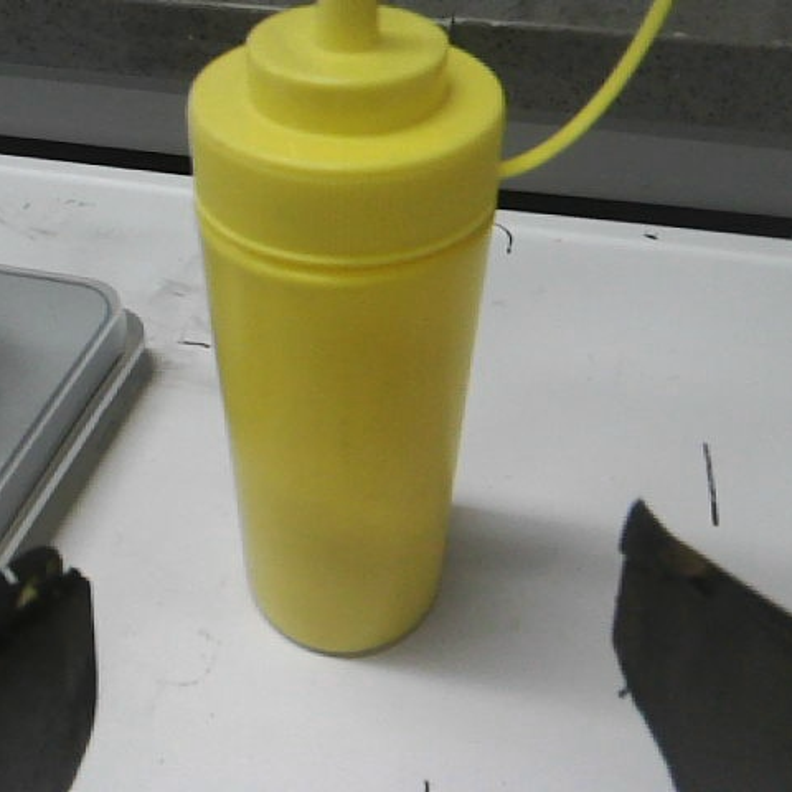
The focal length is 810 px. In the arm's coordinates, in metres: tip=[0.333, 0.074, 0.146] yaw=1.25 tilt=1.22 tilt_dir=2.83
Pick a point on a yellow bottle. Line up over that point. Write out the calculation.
Yellow bottle: at (345, 131)
Spot straight below the gripper: below the picture
Offset right in the picture ≈ 0.001 m
Offset up in the picture ≈ 0.068 m
Picture right, in the arm's axes = (cos(yaw), sin(yaw)) = (cos(1.25), sin(1.25)) = (0.315, 0.949)
Picture up, in the arm's axes = (-sin(yaw), cos(yaw)) = (-0.949, 0.315)
Move = offset right × picture right + offset up × picture up = 0.001 × (0.315, 0.949) + 0.068 × (-0.949, 0.315) = (-0.064, 0.022) m
Goal = tip + move = (0.333, 0.074) + (-0.064, 0.022) = (0.269, 0.096) m
Distance to move = √((-0.064)² + 0.022²) = 0.068 m
Lined up to begin with (within 0.02 m)? 0.068 ≥ 0.02, so no
